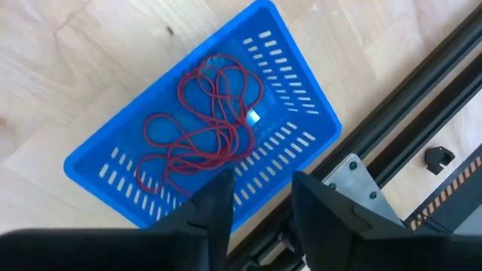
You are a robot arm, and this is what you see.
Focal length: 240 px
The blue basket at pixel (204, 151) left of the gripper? Yes
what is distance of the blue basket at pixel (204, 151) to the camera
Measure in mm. 213 mm
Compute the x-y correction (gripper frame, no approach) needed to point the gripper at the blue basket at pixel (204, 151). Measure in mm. 44 mm to the left / 32 mm down
